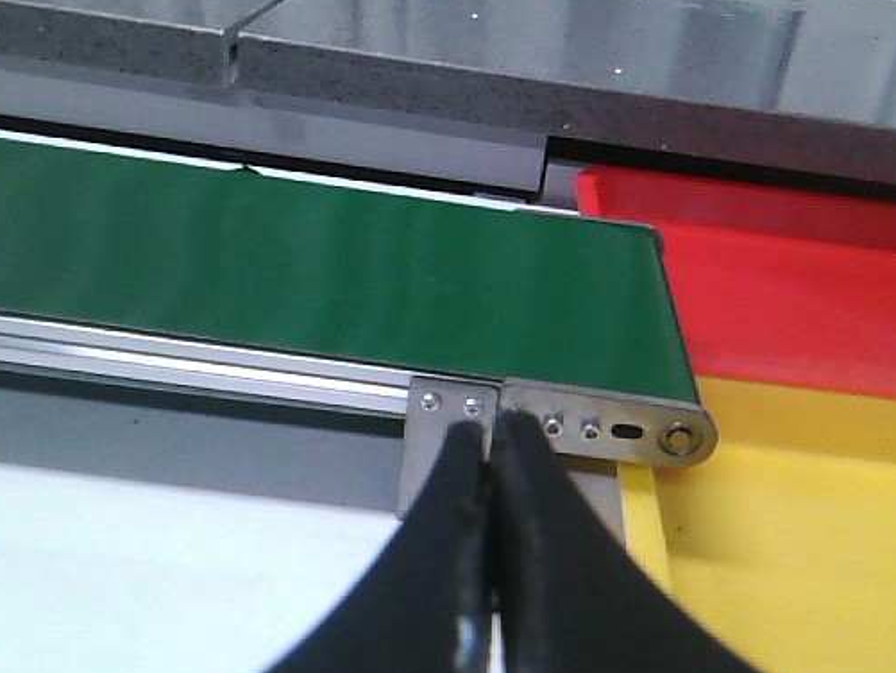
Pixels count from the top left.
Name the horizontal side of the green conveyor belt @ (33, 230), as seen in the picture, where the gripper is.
Right
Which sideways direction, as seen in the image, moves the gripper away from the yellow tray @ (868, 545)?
Left
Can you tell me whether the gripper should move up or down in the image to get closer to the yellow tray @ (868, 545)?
Down
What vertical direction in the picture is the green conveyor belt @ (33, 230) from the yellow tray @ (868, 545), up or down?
Up
